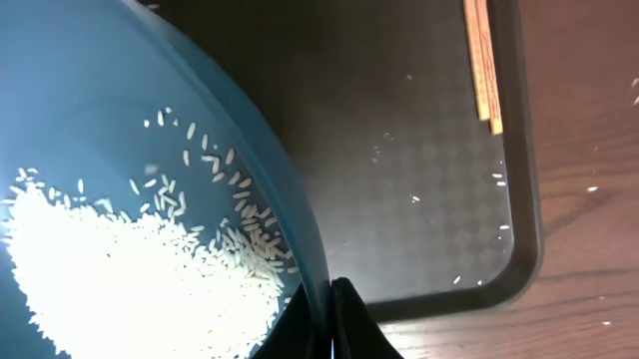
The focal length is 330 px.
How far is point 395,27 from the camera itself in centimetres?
23.9

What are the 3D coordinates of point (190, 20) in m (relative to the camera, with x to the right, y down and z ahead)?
(-0.099, -0.119, 0.240)

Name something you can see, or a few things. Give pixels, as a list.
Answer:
- dark-blue bowl (111, 91)

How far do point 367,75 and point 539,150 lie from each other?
14.4 cm

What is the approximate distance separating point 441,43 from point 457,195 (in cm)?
11.5

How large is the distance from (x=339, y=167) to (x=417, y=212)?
0.07 metres

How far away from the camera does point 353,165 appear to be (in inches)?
9.70

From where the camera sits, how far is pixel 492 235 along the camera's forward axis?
0.25 meters

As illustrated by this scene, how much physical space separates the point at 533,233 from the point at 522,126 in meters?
0.08

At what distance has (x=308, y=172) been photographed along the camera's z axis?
24.8cm

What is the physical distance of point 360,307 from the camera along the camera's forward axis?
72 millimetres

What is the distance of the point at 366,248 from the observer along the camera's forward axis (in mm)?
251

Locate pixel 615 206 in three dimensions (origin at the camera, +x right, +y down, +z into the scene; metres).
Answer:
(0.228, 0.021, 0.249)

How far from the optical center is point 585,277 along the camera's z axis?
25.4cm

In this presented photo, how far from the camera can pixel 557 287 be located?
0.835 ft
